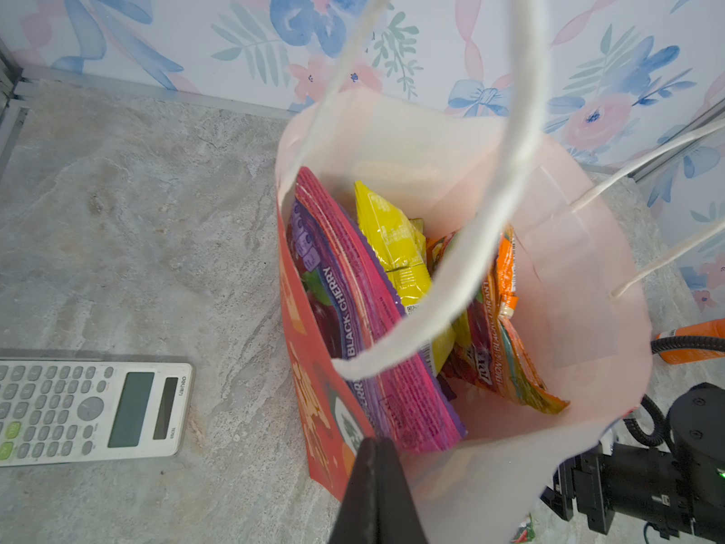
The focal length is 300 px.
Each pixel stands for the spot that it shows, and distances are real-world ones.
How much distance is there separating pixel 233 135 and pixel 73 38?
206 mm

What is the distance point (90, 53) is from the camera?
428 millimetres

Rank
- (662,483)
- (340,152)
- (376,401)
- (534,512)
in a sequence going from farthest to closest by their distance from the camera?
(534,512)
(662,483)
(340,152)
(376,401)

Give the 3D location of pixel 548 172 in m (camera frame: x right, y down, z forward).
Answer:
(0.127, -0.063, 0.202)

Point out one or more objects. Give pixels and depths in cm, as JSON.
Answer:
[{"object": "purple packet", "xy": [367, 329], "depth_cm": 13.0}, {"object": "yellow packet", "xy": [396, 240], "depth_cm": 18.1}, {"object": "orange packet", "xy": [503, 339], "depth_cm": 18.3}]

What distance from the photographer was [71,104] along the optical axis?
1.336 ft

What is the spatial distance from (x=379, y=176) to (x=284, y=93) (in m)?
0.381

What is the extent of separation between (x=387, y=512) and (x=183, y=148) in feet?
1.568

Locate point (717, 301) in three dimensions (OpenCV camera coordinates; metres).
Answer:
(0.749, 0.058, 0.596)

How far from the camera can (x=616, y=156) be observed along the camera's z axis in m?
0.694

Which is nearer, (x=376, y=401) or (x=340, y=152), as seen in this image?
(x=376, y=401)

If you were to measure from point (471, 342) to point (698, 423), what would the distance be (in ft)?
0.572

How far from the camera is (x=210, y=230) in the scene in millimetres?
388

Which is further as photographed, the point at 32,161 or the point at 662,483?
the point at 32,161

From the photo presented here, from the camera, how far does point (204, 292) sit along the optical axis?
14.08 inches

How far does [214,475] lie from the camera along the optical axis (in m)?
0.294

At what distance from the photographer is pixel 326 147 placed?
0.168m

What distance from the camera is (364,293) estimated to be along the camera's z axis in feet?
0.430
